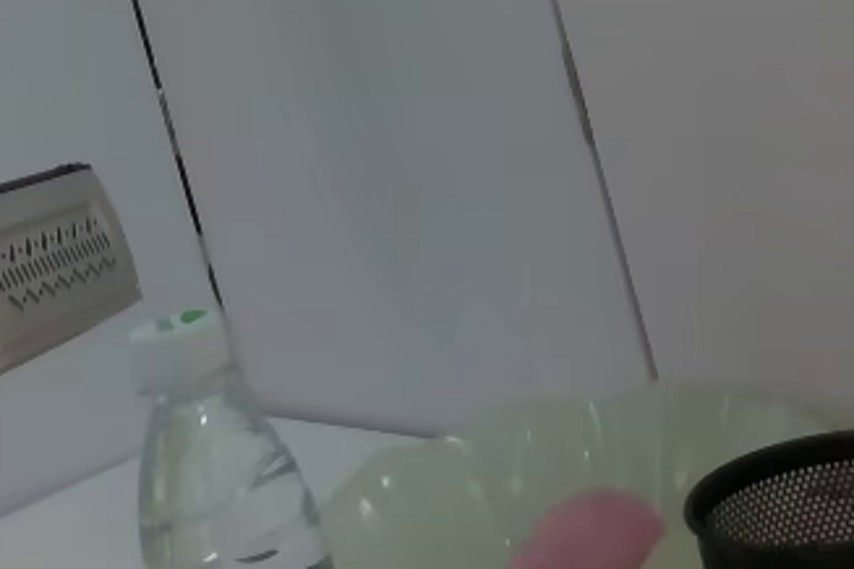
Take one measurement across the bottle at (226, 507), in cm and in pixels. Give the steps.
True size ≈ 5.4 cm
Edge pixels: (142, 531), (303, 487)
Apparent size = √((303 - 142)² + (531 - 487)²) = 167 px
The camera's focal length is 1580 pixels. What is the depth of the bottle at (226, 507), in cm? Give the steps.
Distance from the camera = focal length × true size / apparent size = 1580 × 5.4 / 167 = 51.1 cm
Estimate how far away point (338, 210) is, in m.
0.947
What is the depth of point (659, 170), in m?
0.722
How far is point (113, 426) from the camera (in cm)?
105.6
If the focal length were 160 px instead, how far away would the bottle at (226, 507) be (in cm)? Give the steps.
Distance from the camera = focal length × true size / apparent size = 160 × 5.4 / 167 = 5.2 cm
